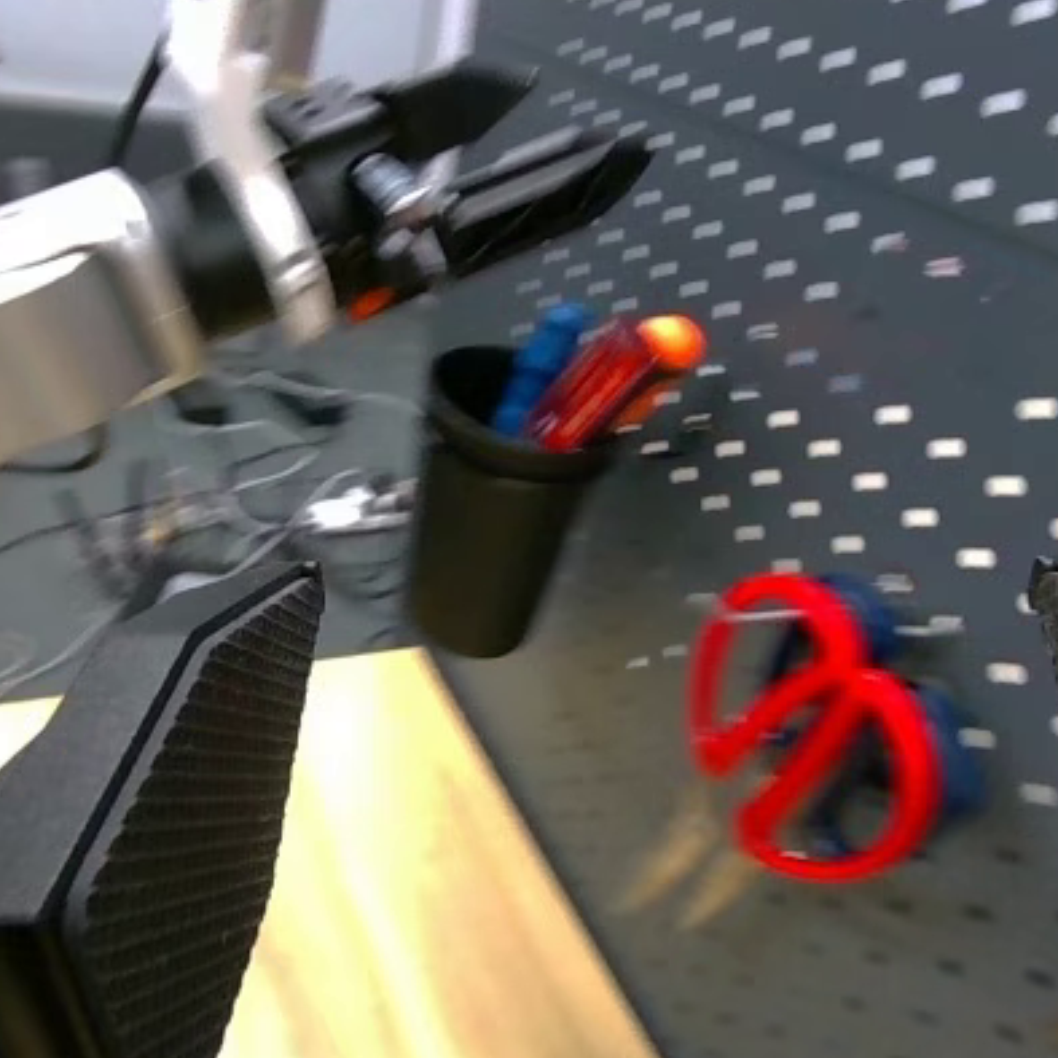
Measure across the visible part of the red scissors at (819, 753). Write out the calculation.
True size ≈ 8.8 cm
Edge pixels: (733, 586), (880, 872)
Size in the image = sqrt((880 - 733)^2 + (872 - 586)^2) = 322 px
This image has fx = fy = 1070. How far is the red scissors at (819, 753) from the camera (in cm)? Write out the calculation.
Depth = focal length * true size / size in the image = 1070 * 8.8 / 322 = 29.2 cm
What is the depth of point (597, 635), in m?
0.490
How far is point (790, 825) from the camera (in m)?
0.333
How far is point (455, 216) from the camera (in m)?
0.290
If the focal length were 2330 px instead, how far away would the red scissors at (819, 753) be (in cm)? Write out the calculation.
Depth = focal length * true size / size in the image = 2330 * 8.8 / 322 = 63.7 cm
